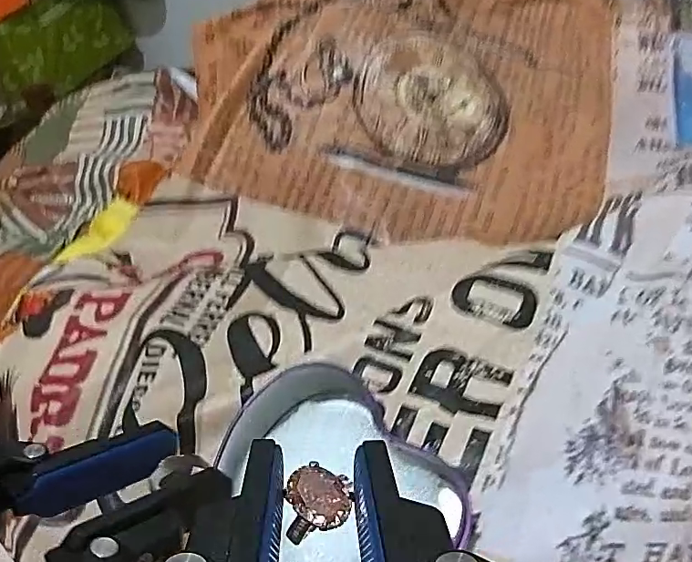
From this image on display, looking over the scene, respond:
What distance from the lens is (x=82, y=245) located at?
49.3 cm

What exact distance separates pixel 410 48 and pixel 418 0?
0.233 feet

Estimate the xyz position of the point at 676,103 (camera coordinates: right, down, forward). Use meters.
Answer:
(0.311, -0.171, 0.445)

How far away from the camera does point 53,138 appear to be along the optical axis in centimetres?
93.0

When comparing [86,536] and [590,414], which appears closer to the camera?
[86,536]

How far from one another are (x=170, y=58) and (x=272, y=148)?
1.37 m

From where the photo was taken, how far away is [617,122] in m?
0.45

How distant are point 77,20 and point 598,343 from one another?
5.103 feet

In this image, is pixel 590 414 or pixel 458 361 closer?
pixel 590 414

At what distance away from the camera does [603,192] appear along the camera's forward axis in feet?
1.28

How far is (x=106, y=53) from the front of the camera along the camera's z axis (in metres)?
1.44

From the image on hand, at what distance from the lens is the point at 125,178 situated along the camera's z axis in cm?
80.2

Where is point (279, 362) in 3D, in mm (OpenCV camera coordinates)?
(-33, 40, 276)

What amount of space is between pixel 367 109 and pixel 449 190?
9.4 centimetres

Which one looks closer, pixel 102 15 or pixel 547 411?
pixel 547 411

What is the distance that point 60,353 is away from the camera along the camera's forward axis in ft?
0.93

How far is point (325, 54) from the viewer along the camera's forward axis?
1.477ft
